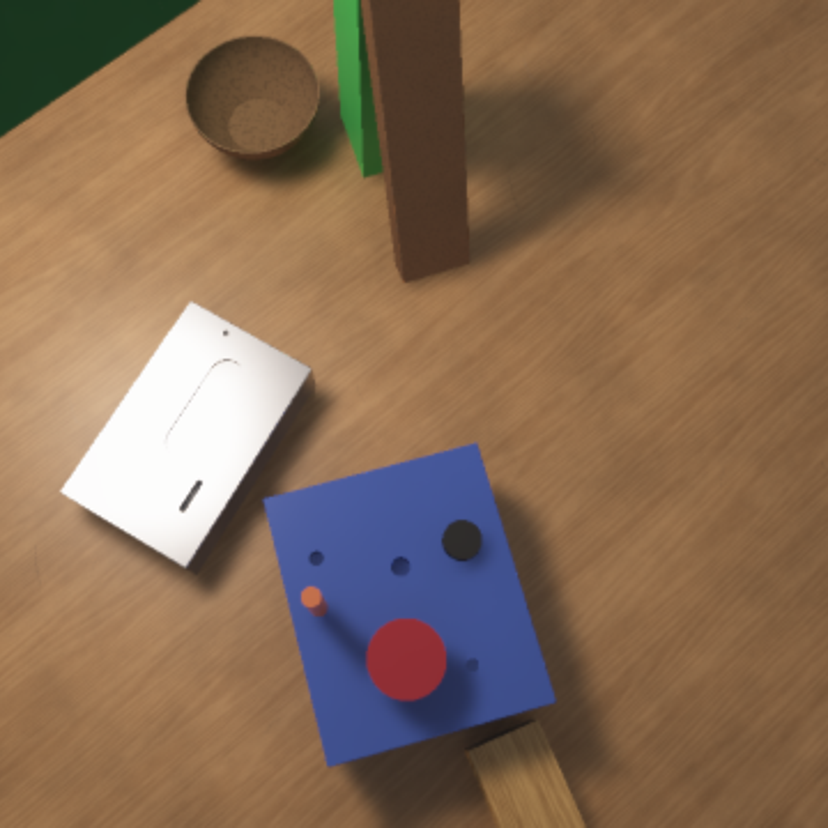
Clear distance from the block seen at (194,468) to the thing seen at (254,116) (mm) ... 102 mm
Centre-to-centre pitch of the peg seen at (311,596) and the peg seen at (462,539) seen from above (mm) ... 83 mm
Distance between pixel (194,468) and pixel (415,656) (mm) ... 179 mm
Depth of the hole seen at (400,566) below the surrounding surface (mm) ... 8 mm
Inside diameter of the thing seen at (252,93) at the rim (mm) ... 85 mm
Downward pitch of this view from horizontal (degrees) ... 74°
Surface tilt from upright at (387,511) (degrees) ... 90°
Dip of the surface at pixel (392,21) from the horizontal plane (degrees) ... 71°
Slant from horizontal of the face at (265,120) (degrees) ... 0°
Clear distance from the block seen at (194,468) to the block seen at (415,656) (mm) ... 24 mm
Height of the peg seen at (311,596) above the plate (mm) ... 58 mm
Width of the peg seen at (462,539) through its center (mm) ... 21 mm
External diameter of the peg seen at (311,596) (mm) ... 9 mm
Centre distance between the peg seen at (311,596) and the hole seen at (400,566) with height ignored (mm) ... 48 mm
